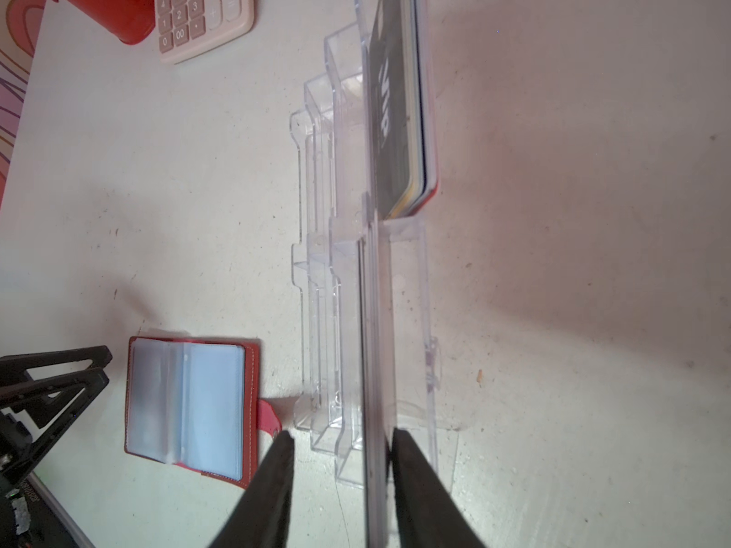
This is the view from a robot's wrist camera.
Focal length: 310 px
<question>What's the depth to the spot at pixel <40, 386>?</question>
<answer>Roughly 20 centimeters.</answer>
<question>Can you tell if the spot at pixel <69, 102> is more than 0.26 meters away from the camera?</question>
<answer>Yes</answer>
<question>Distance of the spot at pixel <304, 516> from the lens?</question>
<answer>Somewhere near 22 centimeters.</answer>
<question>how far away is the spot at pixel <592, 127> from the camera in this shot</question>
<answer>18 centimeters, roughly.</answer>
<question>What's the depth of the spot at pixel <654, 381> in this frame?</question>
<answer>16 centimeters, roughly.</answer>
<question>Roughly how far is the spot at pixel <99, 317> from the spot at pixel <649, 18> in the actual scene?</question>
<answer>Roughly 49 centimeters in a straight line.</answer>
